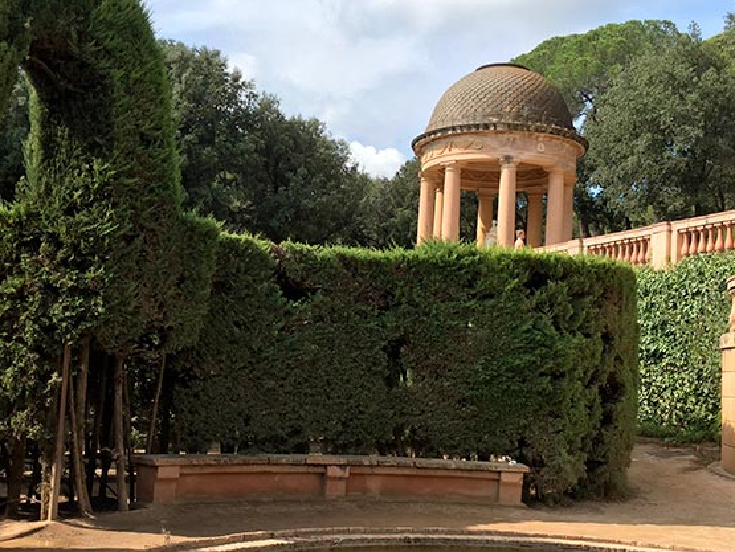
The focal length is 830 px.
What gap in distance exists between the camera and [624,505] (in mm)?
13362

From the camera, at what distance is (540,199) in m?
32.9

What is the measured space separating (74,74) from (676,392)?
569 inches

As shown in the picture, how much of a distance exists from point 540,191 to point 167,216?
22077 millimetres

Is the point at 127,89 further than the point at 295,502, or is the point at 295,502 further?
the point at 295,502

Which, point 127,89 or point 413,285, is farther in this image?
point 413,285

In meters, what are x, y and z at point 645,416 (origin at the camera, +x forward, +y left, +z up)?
(19.14, -6.28, -3.18)

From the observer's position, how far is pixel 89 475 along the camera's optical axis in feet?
35.1

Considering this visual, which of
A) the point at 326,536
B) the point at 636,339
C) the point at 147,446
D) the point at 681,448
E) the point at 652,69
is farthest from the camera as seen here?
the point at 652,69

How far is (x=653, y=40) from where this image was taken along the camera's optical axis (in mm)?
48475

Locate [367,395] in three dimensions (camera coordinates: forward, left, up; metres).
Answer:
(12.65, 0.00, -1.82)

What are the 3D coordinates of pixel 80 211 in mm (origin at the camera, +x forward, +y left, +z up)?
(9667, 3429, 776)

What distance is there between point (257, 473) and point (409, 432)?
8.60ft

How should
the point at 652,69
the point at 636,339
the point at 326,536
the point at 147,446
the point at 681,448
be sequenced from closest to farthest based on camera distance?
1. the point at 326,536
2. the point at 147,446
3. the point at 636,339
4. the point at 681,448
5. the point at 652,69

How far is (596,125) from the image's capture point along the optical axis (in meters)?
37.6

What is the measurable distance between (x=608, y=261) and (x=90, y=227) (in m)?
8.47

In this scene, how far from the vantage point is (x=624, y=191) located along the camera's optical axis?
33347mm

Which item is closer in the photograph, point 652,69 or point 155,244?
point 155,244

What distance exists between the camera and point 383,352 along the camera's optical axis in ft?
42.1

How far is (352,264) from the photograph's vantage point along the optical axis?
12.8 meters

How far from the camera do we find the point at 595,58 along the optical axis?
51051 mm

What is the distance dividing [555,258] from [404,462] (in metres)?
4.09

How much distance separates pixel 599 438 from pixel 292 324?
5.37 m
